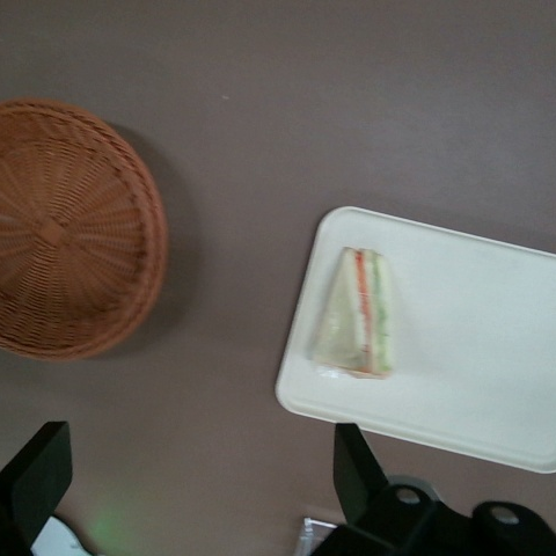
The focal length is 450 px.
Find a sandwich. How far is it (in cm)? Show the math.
Position in the image: (357, 314)
Edges: (351, 248), (351, 372)
Size in the image = 372 − 248 = 124 px
Real size ≈ 15.2 cm
Depth = focal length × real size / size in the image = 450 × 15.2 / 124 = 55.2 cm
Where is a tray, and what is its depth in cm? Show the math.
Position in the image: (516, 348)
Edges: (427, 444), (477, 237)
Size in the image = √((477 − 427)² + (444 − 237)²) = 213 px
Real size ≈ 26.3 cm
Depth = focal length × real size / size in the image = 450 × 26.3 / 213 = 55.6 cm
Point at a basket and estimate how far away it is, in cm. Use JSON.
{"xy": [39, 229], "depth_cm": 54.5}
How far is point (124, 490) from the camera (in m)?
0.621
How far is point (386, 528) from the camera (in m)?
0.092
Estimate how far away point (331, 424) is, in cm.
57.0
